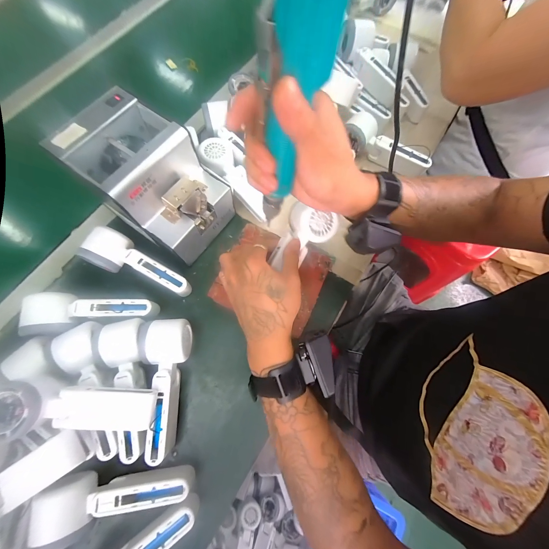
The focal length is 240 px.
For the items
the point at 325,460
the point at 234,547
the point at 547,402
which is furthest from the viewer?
the point at 234,547

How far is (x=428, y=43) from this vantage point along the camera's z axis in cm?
55.8

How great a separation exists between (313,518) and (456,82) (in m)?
0.59

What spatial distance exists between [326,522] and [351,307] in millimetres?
373

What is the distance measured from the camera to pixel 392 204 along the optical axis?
0.26m

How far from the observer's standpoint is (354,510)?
0.22 metres

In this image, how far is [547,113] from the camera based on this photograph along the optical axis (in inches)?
15.95

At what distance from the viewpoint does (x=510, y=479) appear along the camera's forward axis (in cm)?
16.9

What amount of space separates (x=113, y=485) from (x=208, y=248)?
323mm

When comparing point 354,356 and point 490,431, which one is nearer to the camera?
point 490,431

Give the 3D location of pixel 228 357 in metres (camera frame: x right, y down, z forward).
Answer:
(-0.069, 0.124, 0.356)

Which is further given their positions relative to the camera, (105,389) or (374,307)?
(374,307)

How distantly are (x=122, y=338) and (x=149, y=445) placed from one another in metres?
0.13

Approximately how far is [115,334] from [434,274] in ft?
3.01

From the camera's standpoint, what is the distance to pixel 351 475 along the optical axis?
0.24 m

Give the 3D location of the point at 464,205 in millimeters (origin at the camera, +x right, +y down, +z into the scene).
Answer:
(230, -83, 291)

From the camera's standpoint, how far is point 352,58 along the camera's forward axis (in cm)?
44.7

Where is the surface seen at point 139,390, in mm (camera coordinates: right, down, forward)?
(-164, 141, 287)

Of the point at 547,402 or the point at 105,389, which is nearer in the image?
the point at 547,402

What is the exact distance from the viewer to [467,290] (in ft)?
3.62

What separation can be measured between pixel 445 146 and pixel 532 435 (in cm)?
57.0

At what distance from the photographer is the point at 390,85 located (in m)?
0.42

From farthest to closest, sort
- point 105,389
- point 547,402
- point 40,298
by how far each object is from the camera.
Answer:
point 40,298 → point 105,389 → point 547,402
